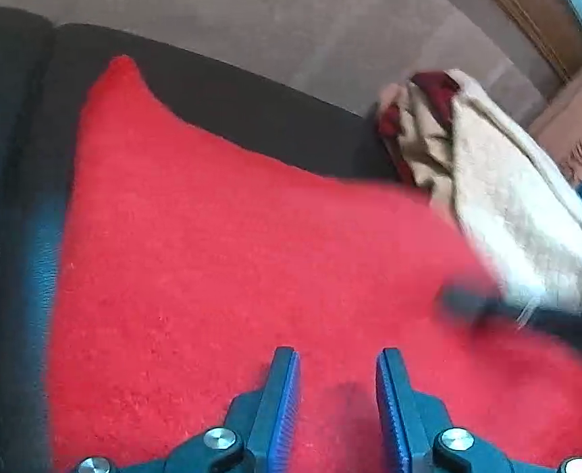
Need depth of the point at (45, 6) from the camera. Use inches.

14.7 inches

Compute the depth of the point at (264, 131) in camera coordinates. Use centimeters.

40.8 centimeters

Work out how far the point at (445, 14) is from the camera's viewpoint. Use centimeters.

56.6 centimeters

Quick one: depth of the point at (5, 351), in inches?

5.9 inches

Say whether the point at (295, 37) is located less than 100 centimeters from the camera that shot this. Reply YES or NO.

YES

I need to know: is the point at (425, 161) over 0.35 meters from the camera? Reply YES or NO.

YES

